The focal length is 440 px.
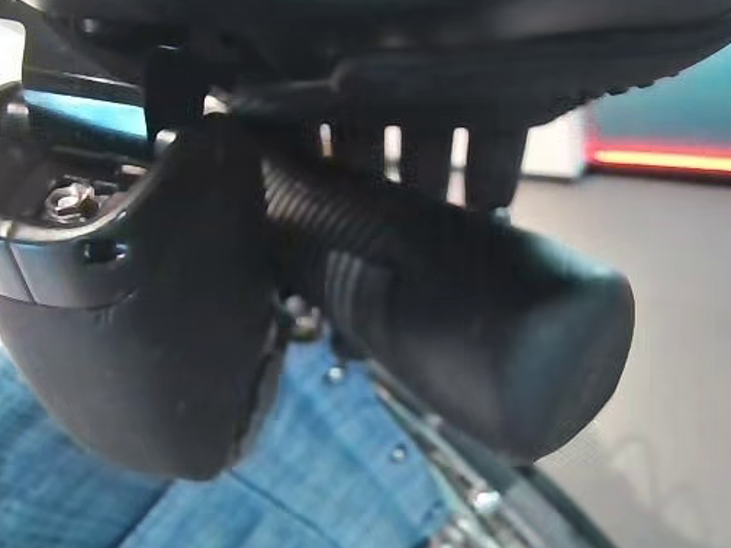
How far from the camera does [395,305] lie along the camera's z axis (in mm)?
81

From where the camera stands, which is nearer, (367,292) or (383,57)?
(383,57)

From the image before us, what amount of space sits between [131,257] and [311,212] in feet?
0.120

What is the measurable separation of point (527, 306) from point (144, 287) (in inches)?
2.44

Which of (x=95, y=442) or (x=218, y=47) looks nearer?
(x=218, y=47)

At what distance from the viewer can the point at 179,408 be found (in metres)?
0.081

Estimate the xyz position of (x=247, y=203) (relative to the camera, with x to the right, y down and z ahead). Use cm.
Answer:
(-2.2, -1.3, 8.4)

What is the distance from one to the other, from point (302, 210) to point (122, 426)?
0.054 m

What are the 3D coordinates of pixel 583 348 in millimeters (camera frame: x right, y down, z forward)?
(38, 13, 76)

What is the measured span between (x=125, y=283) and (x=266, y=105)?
39mm

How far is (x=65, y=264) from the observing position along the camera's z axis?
0.063m

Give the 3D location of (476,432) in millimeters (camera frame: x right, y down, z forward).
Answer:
(20, 28, 77)

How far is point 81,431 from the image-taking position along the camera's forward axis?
87 millimetres

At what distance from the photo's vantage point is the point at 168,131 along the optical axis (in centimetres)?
7.2

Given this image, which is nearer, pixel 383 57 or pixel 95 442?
pixel 383 57

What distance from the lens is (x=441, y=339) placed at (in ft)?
0.249

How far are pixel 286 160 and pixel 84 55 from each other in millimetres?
41

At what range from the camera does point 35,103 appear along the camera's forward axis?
0.229ft

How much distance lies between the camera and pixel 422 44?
6.1 centimetres

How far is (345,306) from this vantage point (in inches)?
3.36

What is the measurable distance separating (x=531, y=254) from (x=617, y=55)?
0.110ft
